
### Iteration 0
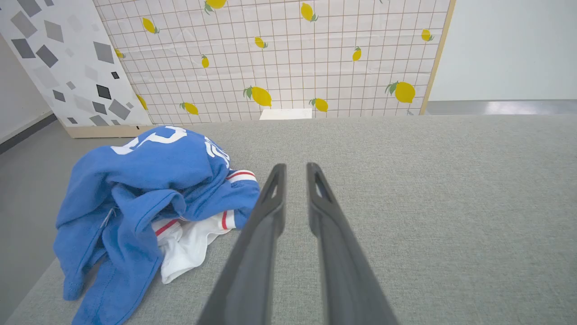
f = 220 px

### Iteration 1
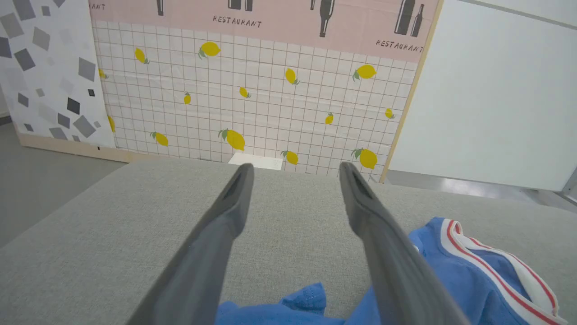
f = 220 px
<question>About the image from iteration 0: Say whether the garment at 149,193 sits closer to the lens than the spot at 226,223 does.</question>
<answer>Yes</answer>
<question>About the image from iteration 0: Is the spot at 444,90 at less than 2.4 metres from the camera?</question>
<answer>Yes</answer>
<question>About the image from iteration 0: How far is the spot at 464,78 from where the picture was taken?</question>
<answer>It's about 0.983 metres away.</answer>
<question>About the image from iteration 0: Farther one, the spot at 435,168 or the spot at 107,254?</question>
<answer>The spot at 435,168, I'd say.</answer>
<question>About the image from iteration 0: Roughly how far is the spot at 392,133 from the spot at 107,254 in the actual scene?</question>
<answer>Looks like 0.423 metres.</answer>
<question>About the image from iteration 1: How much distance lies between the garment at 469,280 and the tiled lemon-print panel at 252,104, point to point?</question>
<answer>They're about 0.827 metres apart.</answer>
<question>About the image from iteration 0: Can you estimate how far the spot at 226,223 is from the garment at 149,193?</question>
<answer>About 0.084 metres.</answer>
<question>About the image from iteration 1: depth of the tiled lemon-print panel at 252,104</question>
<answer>I'd estimate 0.896 metres.</answer>
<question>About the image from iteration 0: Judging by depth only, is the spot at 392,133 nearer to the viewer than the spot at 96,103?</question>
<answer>Yes</answer>
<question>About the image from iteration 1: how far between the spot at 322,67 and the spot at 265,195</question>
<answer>I'd say 0.623 metres.</answer>
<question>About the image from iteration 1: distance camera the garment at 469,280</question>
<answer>0.212 metres from the camera.</answer>
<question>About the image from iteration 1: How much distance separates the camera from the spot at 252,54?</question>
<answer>Maybe 0.817 metres.</answer>
